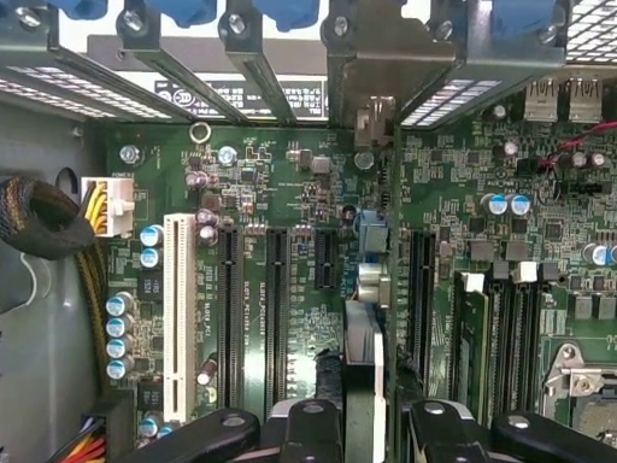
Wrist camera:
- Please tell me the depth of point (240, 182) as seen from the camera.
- ~20.4 cm
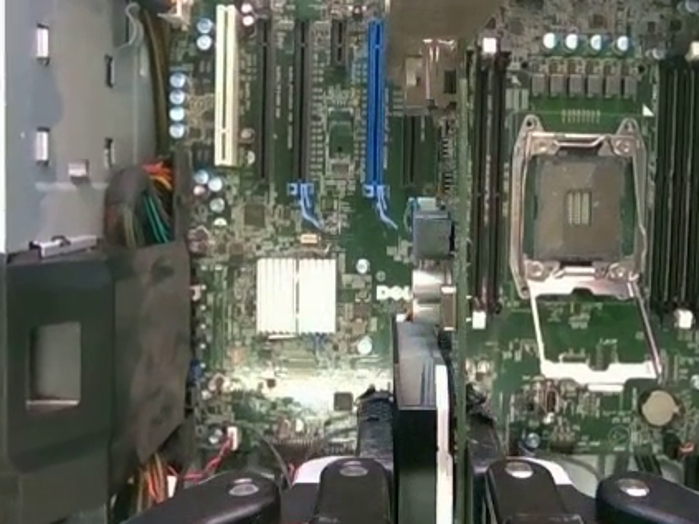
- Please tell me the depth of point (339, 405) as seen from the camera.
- ~38.0 cm
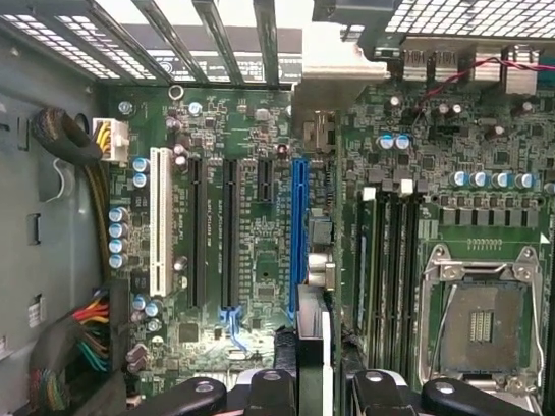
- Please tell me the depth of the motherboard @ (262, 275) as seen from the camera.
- ~24.5 cm
